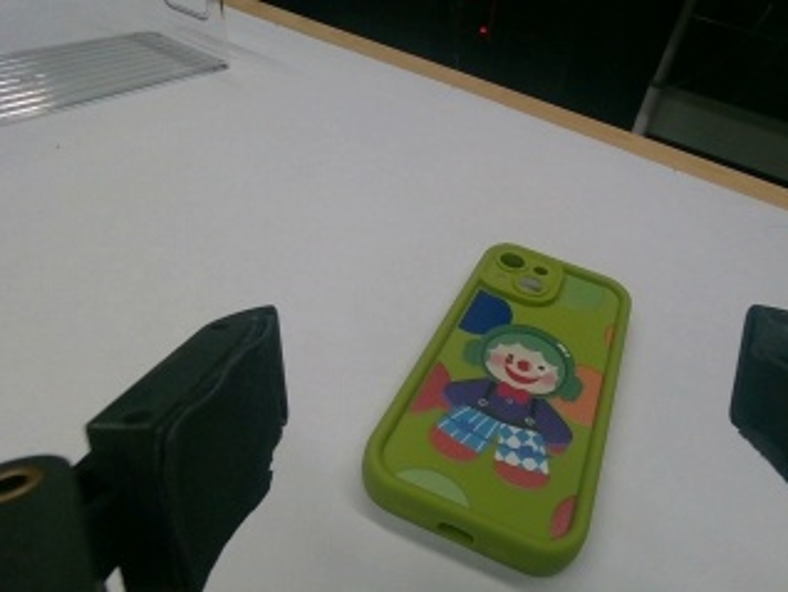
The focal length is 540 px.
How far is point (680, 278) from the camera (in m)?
0.301
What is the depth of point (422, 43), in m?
1.703
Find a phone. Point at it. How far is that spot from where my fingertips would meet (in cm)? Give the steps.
Where the fingertips would meet: at (502, 328), depth ≈ 11.2 cm
Phone: at (489, 439), depth ≈ 18.4 cm
Forward = object depth - fingertip depth = 18.4 - 11.2 = 7.2 cm
Right of the fingertips ≈ 0.1 cm
Down from the fingertips ≈ 4.2 cm
Straight-line distance = sqrt(forward^2 + right^2 + down^2) = sqrt(7.2^2 + 0.1^2 + 4.2^2) = 8.3 cm
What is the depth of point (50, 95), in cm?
33.7
